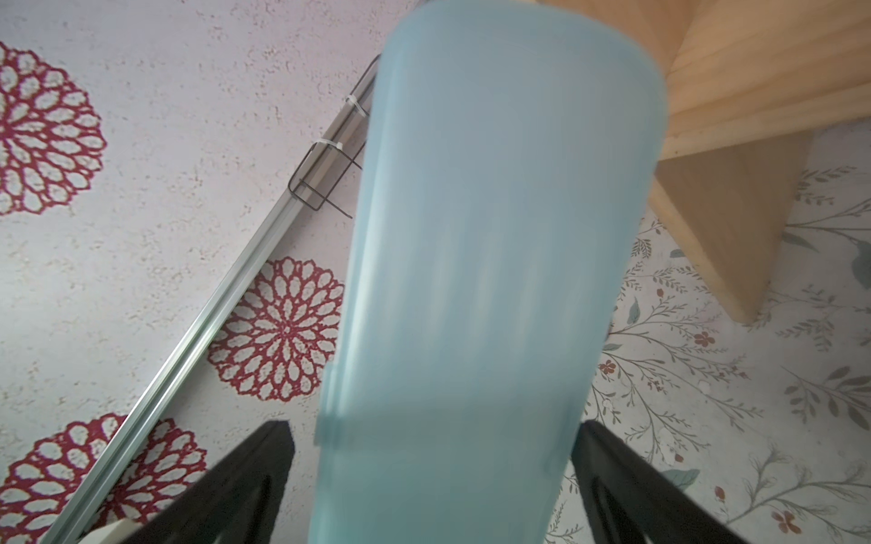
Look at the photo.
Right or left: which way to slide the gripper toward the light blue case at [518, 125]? Right
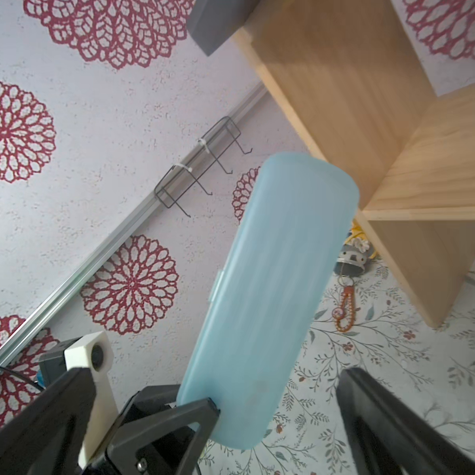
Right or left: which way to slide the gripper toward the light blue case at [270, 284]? Right
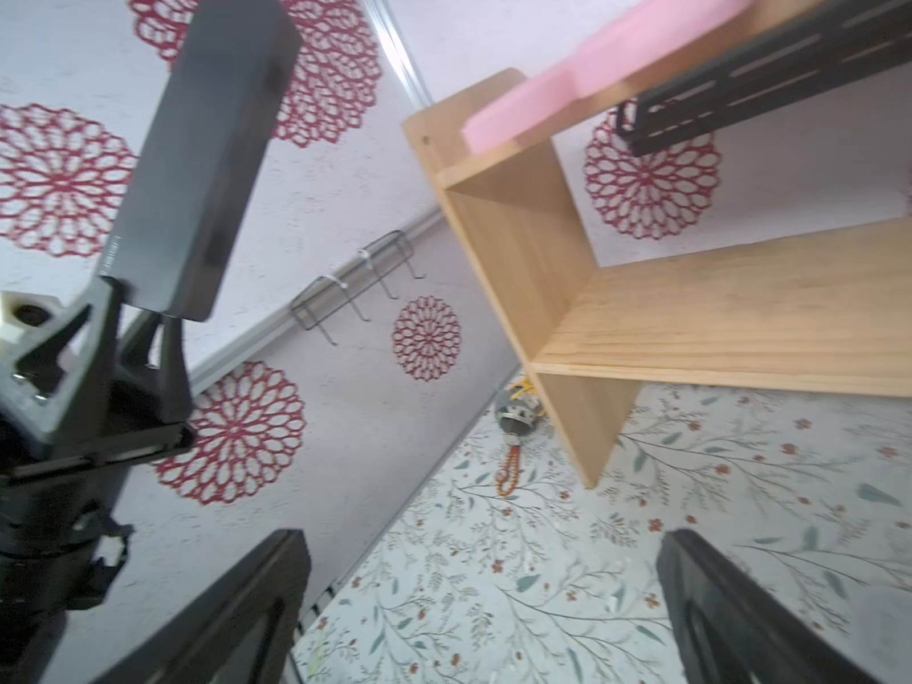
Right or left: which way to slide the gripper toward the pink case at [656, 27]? Right
